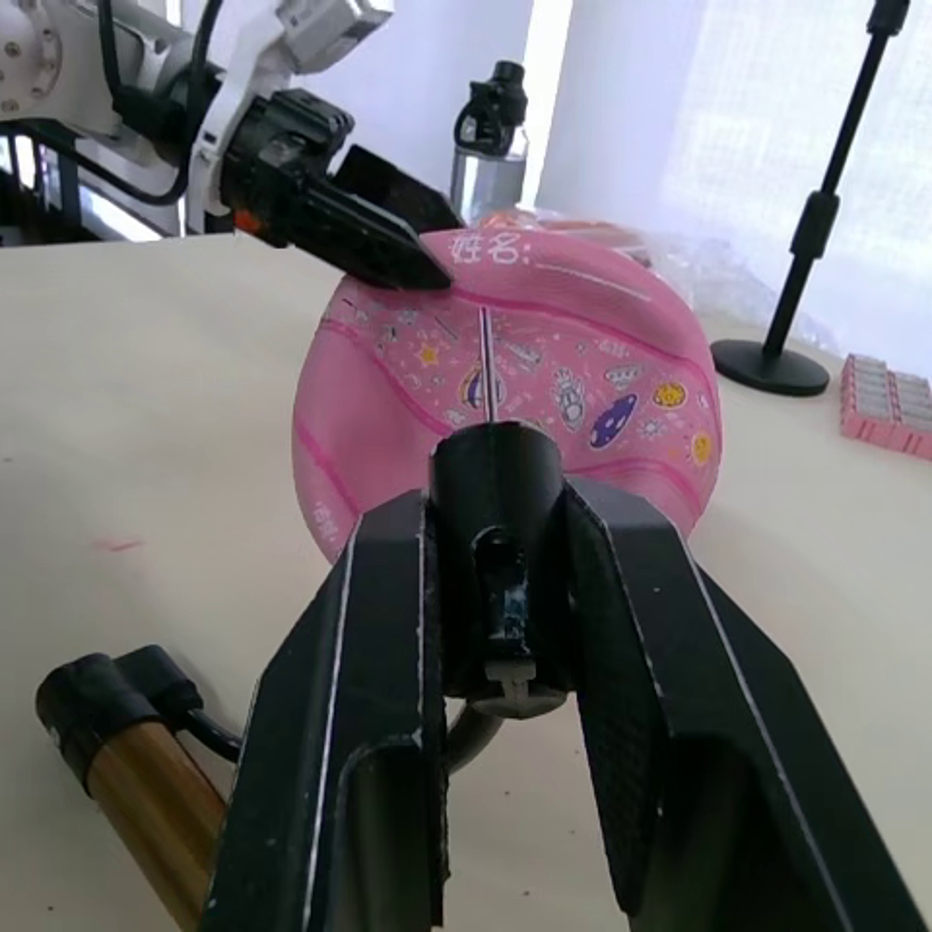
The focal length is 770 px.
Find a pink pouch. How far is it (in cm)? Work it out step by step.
Position in the image: (602, 360)
Edge pixels: (295, 401), (713, 372)
Size in the image = √((713 - 295)² + (401 - 372)²) = 419 px
True size ≈ 15.5 cm
Depth = focal length × true size / size in the image = 770 × 15.5 / 419 = 28.5 cm
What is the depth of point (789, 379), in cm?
59.4
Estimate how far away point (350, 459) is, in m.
0.284
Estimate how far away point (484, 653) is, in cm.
7.9
